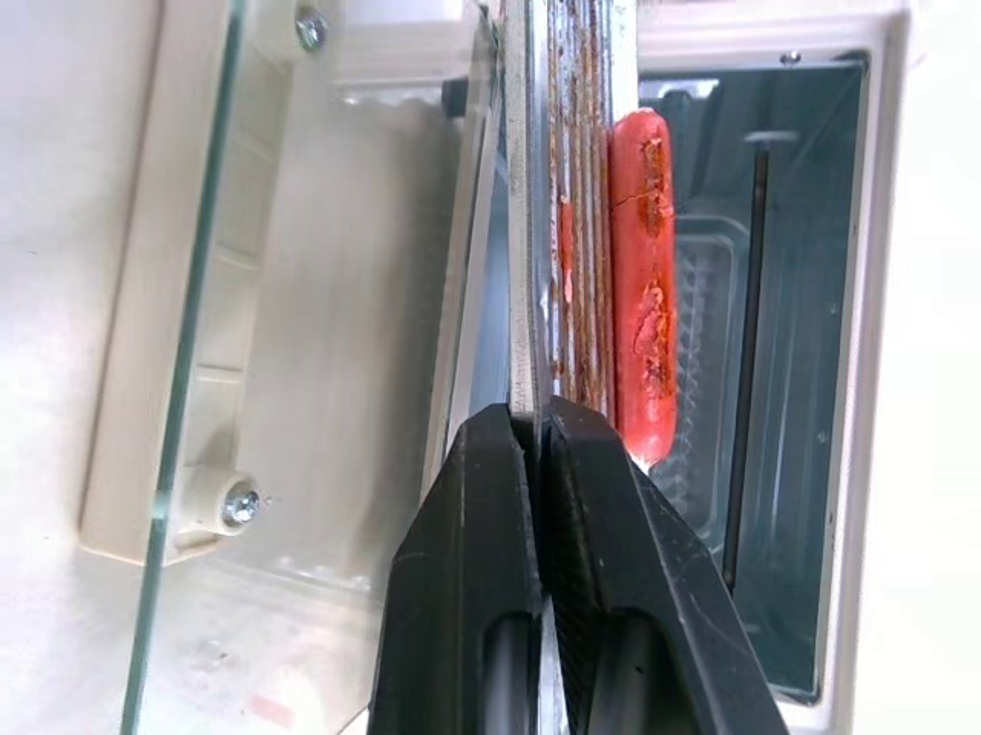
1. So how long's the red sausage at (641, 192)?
8.6 centimetres
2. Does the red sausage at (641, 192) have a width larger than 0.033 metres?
No
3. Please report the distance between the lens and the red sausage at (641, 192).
14.3 centimetres
